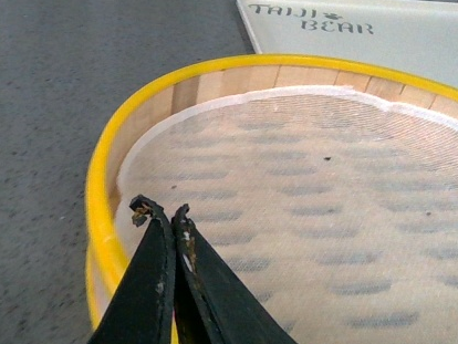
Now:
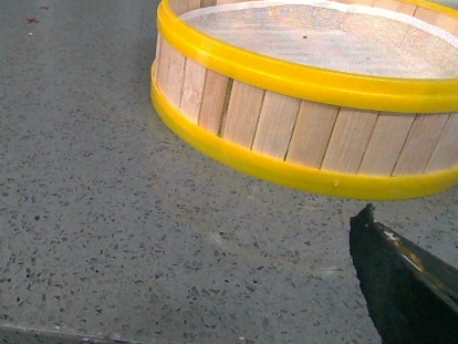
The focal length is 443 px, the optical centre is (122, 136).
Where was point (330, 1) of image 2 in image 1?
[363, 93]
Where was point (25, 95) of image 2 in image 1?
out of view
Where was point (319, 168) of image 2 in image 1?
out of view
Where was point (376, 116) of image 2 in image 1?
out of view
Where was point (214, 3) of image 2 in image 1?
[192, 102]
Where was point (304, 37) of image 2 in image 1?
[327, 158]
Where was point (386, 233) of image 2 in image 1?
on the gripper
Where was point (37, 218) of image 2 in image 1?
out of view
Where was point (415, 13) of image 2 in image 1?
out of view
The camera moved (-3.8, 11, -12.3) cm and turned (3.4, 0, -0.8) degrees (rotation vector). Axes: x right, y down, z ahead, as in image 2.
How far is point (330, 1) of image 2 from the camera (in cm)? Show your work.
Same point in image 1: (363, 93)
Lens distortion: small
Without the rotation = (363, 93) rotated by (-3.4, 0, 0.8) degrees = (362, 123)
Parallax in y = 123 - 1 = 122 px
Pixels from centre = 123 - 136 = -13 px
Depth = (focal length * move down - pixels from centre * move ahead) / parallax = (443 * 11 - (-13) * (-12.3)) / 122 = (4873 - 159.9) / 122 = 4713.1 / 122 = 38.6 cm
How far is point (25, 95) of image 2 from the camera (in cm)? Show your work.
Same point in image 1: out of view, so can't triangulate
Depth by eye: about 31.7 cm
